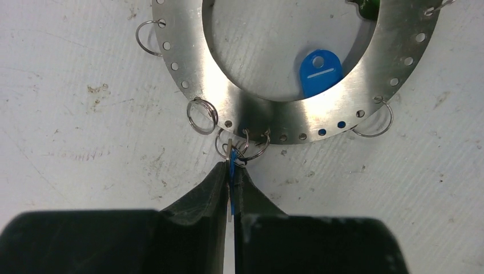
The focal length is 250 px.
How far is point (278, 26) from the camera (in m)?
0.137
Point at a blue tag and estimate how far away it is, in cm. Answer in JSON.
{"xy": [321, 68], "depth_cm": 13.3}
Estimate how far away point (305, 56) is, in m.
0.139
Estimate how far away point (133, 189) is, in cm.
17.9
